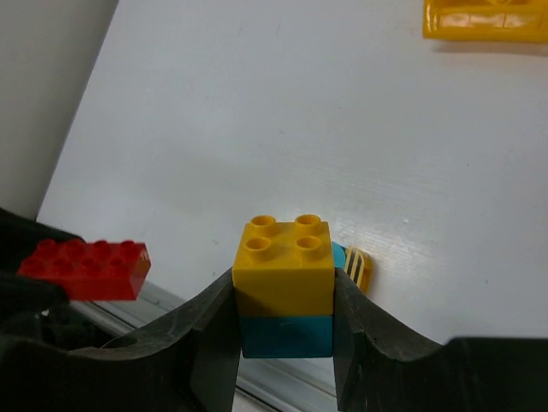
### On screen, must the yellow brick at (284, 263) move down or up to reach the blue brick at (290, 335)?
Down

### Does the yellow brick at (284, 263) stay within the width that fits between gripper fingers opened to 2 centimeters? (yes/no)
No

